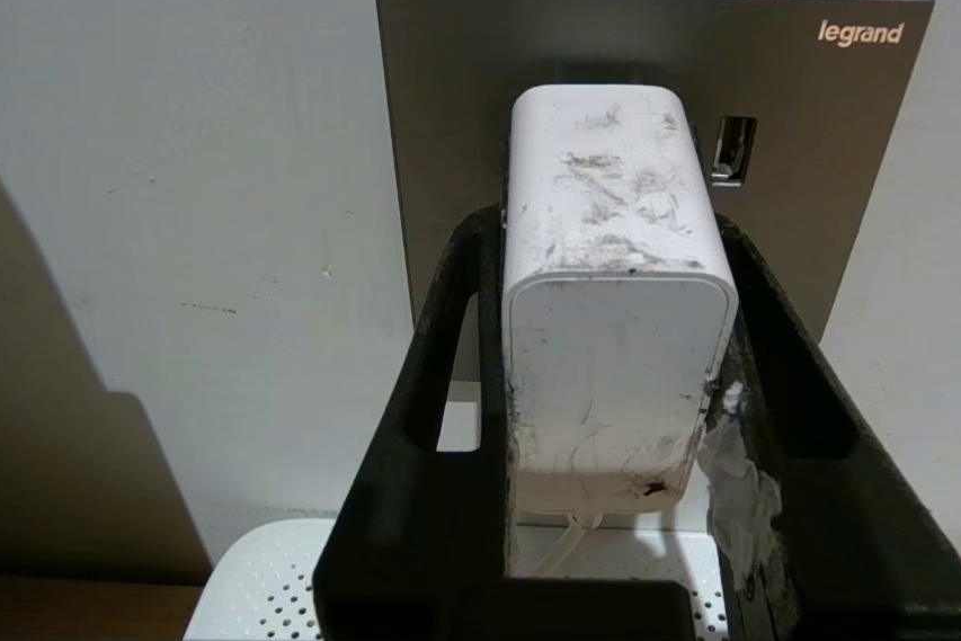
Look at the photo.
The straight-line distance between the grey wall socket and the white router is 194mm.
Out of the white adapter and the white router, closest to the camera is the white adapter.
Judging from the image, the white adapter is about 70mm long.
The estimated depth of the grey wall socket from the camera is 130mm.
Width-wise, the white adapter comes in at 30mm.
